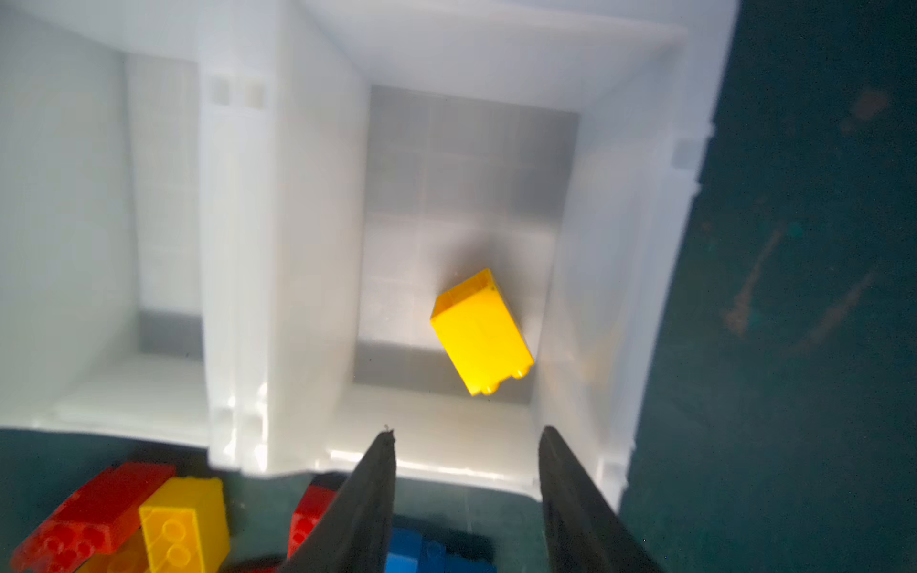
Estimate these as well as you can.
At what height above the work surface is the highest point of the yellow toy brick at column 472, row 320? 1.4 inches.
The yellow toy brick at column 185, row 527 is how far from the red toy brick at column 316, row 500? 2.8 inches.
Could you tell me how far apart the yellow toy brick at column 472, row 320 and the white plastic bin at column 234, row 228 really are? 3.6 inches.
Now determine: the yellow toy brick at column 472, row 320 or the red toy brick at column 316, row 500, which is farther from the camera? The red toy brick.
